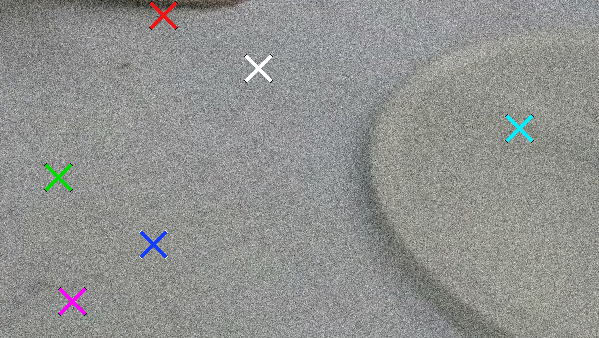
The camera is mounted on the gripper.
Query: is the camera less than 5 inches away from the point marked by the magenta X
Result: No.
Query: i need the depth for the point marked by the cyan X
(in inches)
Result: 12.7 inches.
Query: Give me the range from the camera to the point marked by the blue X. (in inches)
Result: 11.5 inches.
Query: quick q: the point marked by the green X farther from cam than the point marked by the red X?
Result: No.
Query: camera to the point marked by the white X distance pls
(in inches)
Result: 15.0 inches.
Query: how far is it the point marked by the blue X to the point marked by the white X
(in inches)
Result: 4.9 inches.
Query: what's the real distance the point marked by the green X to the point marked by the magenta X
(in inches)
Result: 2.7 inches.
